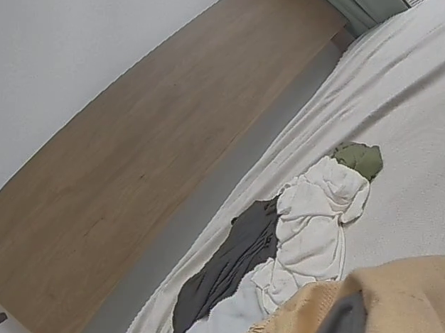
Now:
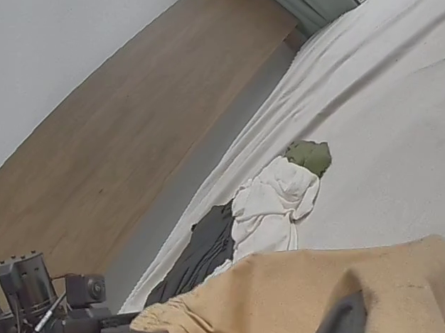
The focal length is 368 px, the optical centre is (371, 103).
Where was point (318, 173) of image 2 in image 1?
[369, 177]
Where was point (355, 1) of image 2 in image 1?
[405, 3]
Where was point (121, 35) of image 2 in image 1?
[171, 25]
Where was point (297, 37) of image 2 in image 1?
[345, 36]
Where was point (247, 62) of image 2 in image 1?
[294, 58]
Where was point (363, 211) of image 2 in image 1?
[419, 221]
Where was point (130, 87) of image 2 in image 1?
[177, 76]
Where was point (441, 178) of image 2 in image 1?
out of view
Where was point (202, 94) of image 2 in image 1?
[248, 87]
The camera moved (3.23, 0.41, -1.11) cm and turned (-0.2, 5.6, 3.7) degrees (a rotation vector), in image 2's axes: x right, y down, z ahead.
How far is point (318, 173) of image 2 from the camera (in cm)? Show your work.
Match in image 1: (369, 177)
Lens distortion: small
Corrected for the turn = (369, 177) rotated by (0.2, -5.6, -3.7) degrees = (338, 177)
Disparity in x = 338 − 318 = 20 px
Pixels from centre = 338 − 371 = -33 px
Depth = (focal length × move right − pixels from centre × move ahead) ÷ disparity = (368 × 3.23 − (-33) × (-1.11)) ÷ 20 = (1188.64 − 36.63) ÷ 20 = 1152.01 ÷ 20 = 57.6 cm
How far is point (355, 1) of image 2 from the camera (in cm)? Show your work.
Match in image 1: (405, 3)
Lens distortion: small
Corrected for the turn = (405, 3) rotated by (0.2, -5.6, -3.7) degrees = (362, 1)
Disparity in x = 362 − 355 = 7 px, too small to triangulate
Depth by eye ≈ 143.3 cm
